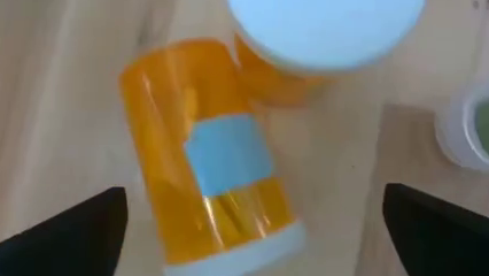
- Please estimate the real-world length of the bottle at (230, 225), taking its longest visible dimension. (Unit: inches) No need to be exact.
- roughly 3 inches
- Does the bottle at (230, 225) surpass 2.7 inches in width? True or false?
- false
